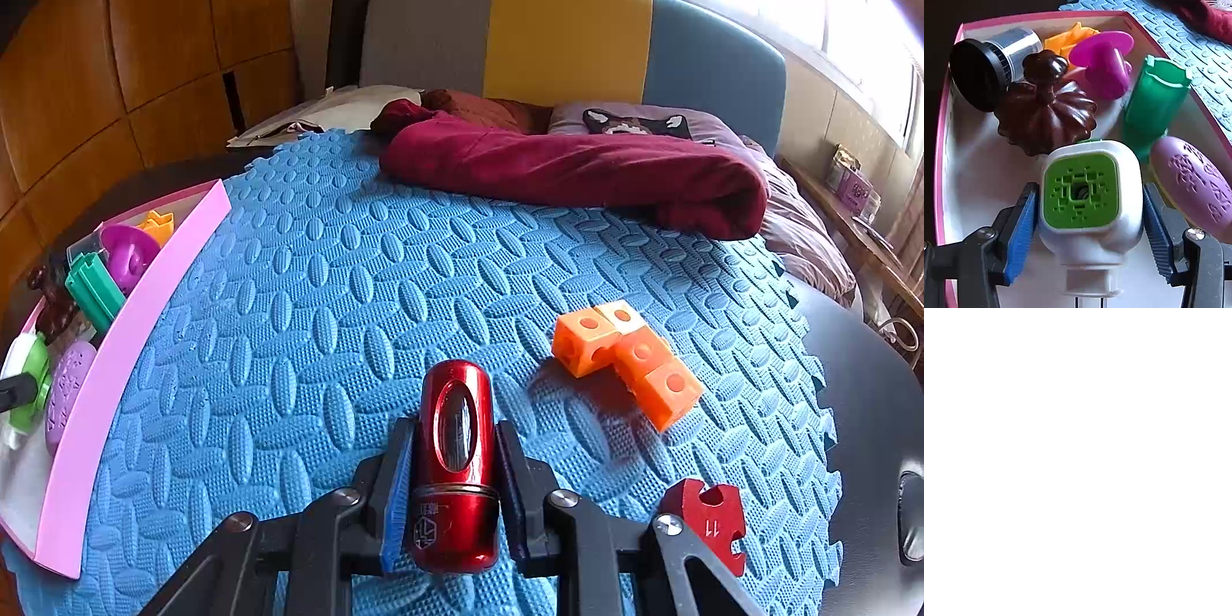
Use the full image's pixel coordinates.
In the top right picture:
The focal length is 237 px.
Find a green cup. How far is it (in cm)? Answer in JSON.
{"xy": [1153, 103], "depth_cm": 14.9}
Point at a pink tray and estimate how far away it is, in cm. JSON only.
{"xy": [940, 164], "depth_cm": 11.5}
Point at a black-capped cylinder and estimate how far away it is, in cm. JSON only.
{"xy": [991, 72], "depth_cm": 14.0}
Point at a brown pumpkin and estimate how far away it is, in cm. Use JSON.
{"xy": [1045, 114], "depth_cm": 12.8}
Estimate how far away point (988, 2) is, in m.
0.33
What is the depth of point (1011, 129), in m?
0.13
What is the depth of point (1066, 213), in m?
0.09
